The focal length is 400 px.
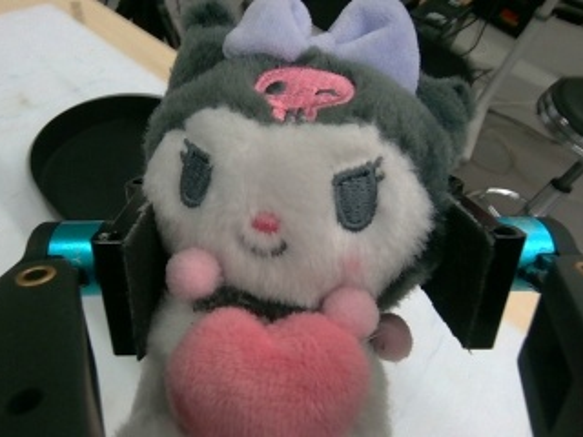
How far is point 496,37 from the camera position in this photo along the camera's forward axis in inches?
85.55

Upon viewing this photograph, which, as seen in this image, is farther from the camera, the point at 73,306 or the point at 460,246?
the point at 460,246

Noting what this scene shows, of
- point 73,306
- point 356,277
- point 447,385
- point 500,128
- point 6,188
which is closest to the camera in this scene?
point 73,306

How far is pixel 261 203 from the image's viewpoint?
0.082 m

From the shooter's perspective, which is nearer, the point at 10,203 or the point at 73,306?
the point at 73,306

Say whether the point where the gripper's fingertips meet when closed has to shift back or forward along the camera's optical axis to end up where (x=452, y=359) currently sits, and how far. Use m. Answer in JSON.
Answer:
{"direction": "forward", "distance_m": 0.180}

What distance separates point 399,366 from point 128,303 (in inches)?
9.62

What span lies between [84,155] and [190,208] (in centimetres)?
30.1

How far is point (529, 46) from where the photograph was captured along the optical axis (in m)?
1.435

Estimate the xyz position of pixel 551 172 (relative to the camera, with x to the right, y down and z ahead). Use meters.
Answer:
(0.993, -0.179, 1.602)

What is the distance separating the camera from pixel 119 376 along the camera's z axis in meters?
0.235

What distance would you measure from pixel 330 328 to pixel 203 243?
0.106 feet

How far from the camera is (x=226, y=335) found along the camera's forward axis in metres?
0.069

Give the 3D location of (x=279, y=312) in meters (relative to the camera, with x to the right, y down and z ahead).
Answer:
(-0.003, 0.020, 0.084)

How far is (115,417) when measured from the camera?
22.1 centimetres

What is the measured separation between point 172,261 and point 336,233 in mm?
35

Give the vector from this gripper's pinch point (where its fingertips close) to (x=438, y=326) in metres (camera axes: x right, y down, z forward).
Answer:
(0.110, 0.075, 0.195)

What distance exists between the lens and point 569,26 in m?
1.404

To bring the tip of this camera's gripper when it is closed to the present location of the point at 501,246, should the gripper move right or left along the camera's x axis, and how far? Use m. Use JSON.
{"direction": "right", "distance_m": 0.043}

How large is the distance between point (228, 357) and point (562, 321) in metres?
0.055

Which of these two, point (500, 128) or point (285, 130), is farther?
point (500, 128)

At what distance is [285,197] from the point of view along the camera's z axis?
0.081 m

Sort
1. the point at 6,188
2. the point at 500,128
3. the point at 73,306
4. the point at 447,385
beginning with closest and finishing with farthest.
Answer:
the point at 73,306, the point at 447,385, the point at 6,188, the point at 500,128

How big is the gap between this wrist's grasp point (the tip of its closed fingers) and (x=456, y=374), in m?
0.232

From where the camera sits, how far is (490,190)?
4.194ft

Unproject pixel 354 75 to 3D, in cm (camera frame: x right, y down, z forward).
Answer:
(1.4, -3.2, 9.0)
